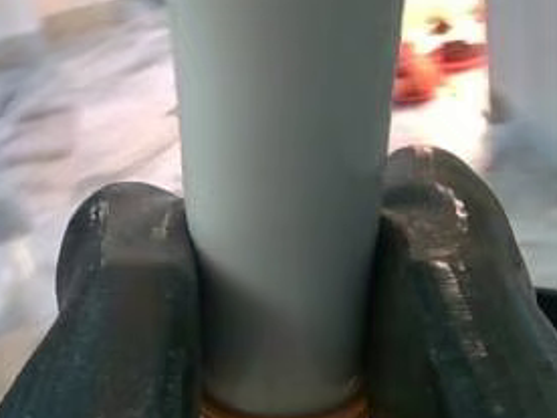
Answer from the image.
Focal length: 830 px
**Question:** distance camera the broom @ 281,59
**Answer:** 7.0 centimetres

**Question:** How far away does the point at 303,390 sit from the point where this was shot?
**Answer:** 9.0 centimetres

**Question:** Can you measure the broom @ 281,59 to the point at 380,245?
**Answer:** 2.4 centimetres

**Question:** what depth is the point at 309,47 at
**Answer:** 6.9 centimetres

**Question:** Camera-to-point at 241,200 range?
**Answer:** 7.9 centimetres

**Question:** Estimate depth: the point at 370,354.
**Answer:** 8.9 centimetres

**Question:** How far from the point at 168,255 is the point at 317,360?
**Answer:** 2.2 centimetres

